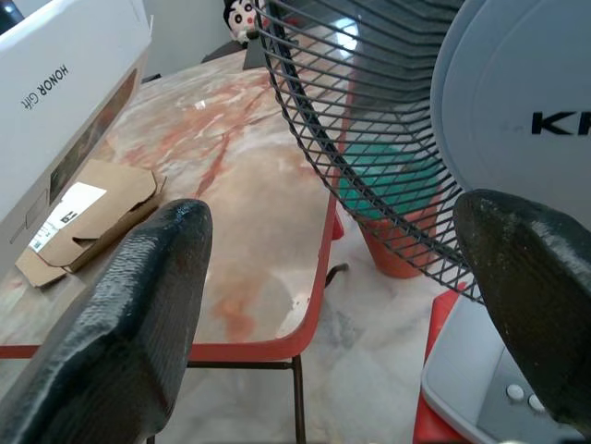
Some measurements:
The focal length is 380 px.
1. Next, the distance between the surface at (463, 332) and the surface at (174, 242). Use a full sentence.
The Euclidean distance from the surface at (463, 332) to the surface at (174, 242) measures 0.447 m.
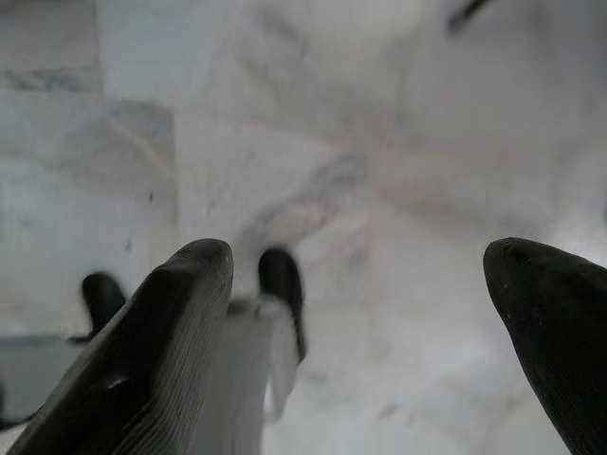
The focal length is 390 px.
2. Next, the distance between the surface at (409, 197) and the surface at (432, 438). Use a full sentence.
The Euclidean distance from the surface at (409, 197) to the surface at (432, 438) measures 0.420 m.
